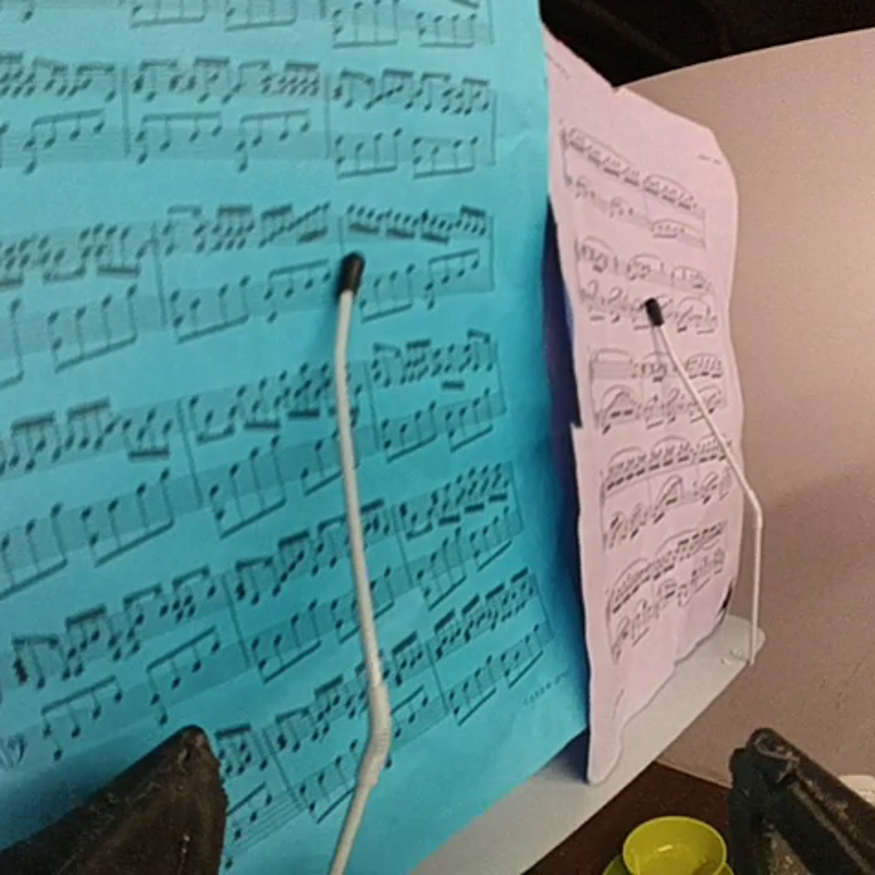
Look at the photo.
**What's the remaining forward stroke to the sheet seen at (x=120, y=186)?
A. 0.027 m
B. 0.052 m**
B

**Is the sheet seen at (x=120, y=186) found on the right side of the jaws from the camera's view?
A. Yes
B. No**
B

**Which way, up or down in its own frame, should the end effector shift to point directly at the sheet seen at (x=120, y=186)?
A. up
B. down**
A

